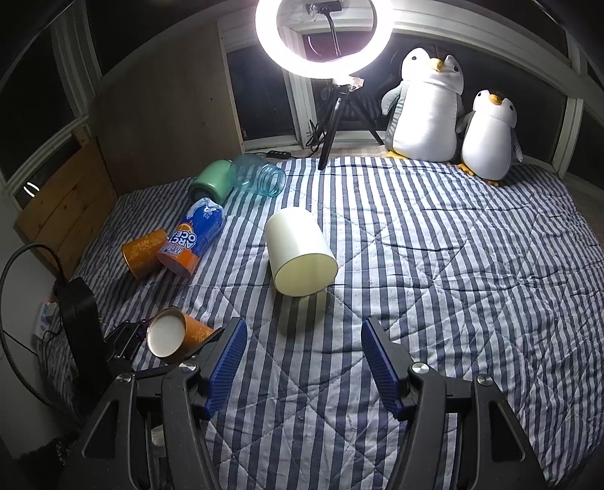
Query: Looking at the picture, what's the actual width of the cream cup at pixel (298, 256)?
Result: The cream cup at pixel (298, 256): about 0.072 m.
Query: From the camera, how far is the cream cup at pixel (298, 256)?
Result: 0.246 m, roughly.
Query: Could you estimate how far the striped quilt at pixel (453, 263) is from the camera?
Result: It's about 0.285 m away.
